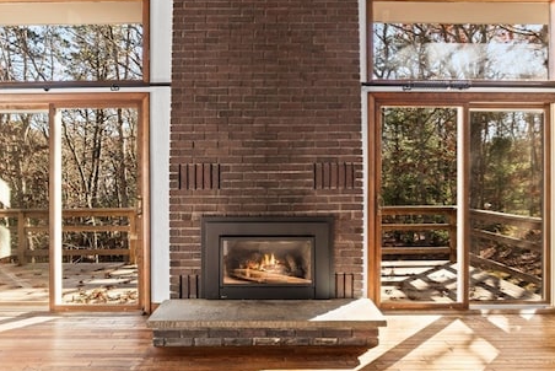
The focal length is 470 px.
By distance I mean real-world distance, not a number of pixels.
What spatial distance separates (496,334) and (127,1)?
4.26m

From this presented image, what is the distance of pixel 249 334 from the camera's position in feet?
11.4

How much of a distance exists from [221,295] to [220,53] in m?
2.08

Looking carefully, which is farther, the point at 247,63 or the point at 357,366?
the point at 247,63

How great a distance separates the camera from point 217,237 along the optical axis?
4.05 meters

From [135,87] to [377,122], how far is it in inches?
86.8

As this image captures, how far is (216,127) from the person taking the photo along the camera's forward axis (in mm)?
4072

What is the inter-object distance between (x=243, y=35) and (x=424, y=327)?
2883 millimetres

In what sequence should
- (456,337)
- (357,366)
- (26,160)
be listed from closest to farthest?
(357,366), (456,337), (26,160)

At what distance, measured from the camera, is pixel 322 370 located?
307cm

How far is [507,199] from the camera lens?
4.47m

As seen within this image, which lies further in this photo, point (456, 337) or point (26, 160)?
point (26, 160)

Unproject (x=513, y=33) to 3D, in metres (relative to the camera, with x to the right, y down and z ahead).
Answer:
(2.20, -1.41, 4.44)

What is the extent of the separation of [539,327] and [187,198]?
3.11m

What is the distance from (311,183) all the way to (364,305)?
1.08m

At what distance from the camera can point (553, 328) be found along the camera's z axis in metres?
3.93

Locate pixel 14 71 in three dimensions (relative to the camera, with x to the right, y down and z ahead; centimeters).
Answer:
(-244, -105, 432)

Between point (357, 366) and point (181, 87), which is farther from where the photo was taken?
point (181, 87)

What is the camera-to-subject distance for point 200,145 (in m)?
4.07

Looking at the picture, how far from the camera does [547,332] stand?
383 centimetres

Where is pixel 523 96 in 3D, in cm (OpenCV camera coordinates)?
(224, -81, 434)

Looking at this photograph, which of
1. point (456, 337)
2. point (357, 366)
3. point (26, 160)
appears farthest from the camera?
point (26, 160)

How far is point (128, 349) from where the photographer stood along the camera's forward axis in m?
3.43
